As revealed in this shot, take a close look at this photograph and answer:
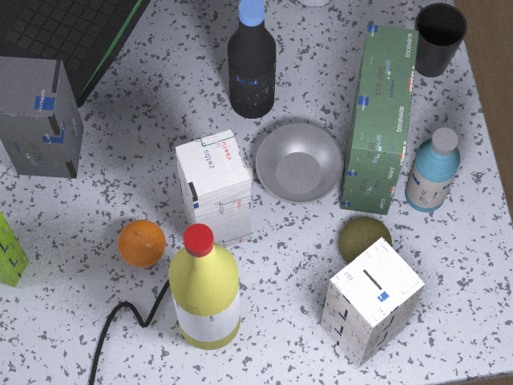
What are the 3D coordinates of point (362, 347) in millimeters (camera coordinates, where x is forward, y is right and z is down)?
(1282, 121, 177)

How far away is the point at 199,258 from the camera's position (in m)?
1.13

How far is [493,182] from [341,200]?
203 millimetres

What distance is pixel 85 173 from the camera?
1.46 m

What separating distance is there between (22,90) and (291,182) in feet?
1.21

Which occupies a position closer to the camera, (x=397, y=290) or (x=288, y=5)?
(x=397, y=290)

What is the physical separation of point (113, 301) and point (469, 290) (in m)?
0.45

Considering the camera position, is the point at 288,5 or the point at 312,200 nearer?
the point at 312,200

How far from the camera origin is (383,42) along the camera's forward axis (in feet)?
4.33

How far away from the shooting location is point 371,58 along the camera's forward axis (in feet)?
4.30

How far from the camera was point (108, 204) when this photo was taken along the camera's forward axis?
4.748ft

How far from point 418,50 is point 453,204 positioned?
206 millimetres

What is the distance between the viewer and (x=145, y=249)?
1.37m

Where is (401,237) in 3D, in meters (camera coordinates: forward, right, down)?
(1.431, 0.185, 0.057)

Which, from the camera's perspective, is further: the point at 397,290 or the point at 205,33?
the point at 205,33

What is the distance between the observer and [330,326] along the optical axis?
1.34 meters

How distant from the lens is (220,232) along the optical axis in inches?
53.81
